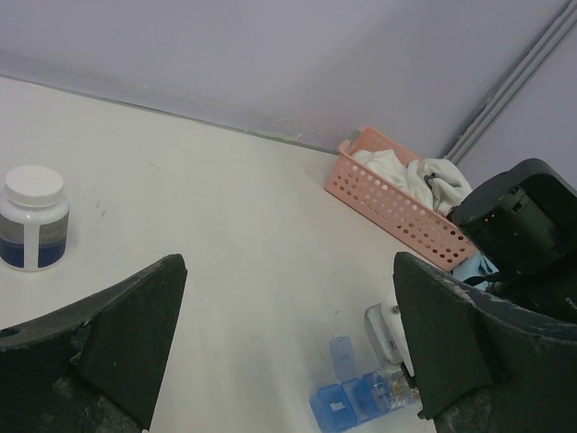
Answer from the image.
<question>Could you estimate how far the surface at 199,215 is from the camera?</question>
<answer>around 467 mm</answer>
<question>Could you estimate how far the surface at 328,42 is from the camera?</question>
<answer>around 652 mm</answer>
<question>Could you estimate how far the surface at 568,185 is from the camera?</question>
<answer>around 230 mm</answer>
<question>Could you estimate how far the surface at 39,357 is from the camera?</question>
<answer>around 64 mm</answer>
